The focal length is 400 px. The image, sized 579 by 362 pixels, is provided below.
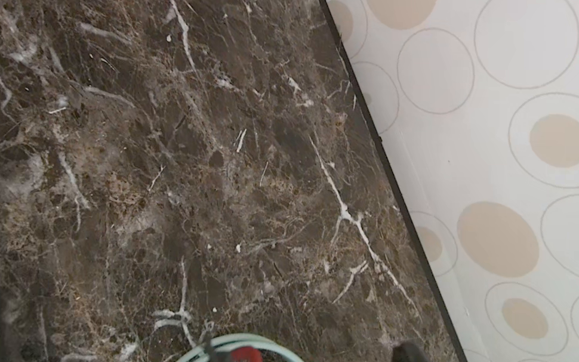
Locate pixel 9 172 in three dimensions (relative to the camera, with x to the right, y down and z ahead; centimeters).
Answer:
(-20.7, -0.8, 31.5)

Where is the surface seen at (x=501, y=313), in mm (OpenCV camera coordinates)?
(296, 171, 563)

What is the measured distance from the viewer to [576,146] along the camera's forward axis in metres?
0.402

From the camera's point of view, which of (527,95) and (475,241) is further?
(475,241)

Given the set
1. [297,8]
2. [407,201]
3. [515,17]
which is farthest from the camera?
[407,201]

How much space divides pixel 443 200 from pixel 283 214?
24.6 centimetres

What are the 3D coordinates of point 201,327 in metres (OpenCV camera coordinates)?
(-0.078, 0.122, 0.388)

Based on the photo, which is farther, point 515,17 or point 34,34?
point 515,17

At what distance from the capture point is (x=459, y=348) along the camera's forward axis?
24.52 inches

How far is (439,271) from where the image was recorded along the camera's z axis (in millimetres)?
610

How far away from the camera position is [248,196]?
426 mm

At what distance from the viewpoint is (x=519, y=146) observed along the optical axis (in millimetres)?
448

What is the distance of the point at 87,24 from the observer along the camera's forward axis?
1.153ft

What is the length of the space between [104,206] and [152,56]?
0.444 ft

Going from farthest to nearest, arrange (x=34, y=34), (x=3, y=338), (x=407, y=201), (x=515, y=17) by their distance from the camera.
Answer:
(x=407, y=201), (x=515, y=17), (x=34, y=34), (x=3, y=338)

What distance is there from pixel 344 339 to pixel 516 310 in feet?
0.822

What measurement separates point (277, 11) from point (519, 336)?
1.704 ft

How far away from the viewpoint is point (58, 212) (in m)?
0.330

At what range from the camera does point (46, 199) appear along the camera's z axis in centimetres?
32.6

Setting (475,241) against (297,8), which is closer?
(297,8)

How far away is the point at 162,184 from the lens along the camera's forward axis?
37.7cm

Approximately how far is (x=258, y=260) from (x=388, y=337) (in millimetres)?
212

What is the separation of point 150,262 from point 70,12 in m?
0.212
